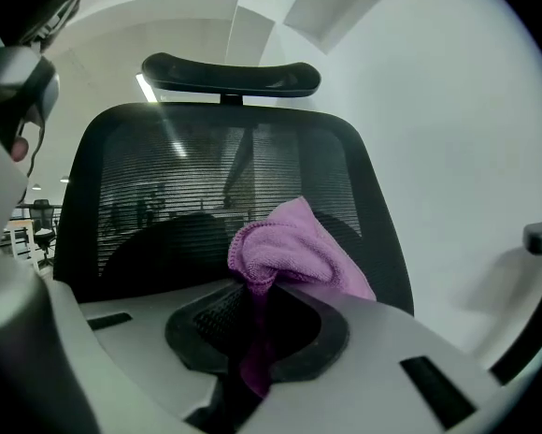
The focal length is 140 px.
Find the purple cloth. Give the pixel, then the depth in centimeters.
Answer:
(288, 250), 10.0 centimeters

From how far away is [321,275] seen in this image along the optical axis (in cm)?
9.4

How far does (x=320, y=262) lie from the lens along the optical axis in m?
0.098

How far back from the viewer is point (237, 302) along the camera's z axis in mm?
83

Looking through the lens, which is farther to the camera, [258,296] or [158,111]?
[158,111]

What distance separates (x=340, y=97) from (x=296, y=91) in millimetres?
230

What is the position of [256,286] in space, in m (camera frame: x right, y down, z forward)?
(-0.009, 0.047, 0.090)

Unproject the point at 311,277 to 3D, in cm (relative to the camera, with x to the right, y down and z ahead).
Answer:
(2.9, 4.2, 9.4)

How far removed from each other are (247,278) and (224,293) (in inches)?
0.79

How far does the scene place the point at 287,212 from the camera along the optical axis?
0.121 metres

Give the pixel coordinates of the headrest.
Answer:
(230,74)

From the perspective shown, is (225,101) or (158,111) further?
(225,101)

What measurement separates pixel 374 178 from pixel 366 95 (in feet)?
0.860

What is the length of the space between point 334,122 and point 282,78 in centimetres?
14.5

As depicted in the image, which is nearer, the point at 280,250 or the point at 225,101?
the point at 280,250

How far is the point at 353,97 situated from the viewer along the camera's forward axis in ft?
0.973

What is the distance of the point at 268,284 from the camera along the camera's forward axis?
0.090m

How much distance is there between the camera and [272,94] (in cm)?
21.1

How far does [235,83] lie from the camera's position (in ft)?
0.612
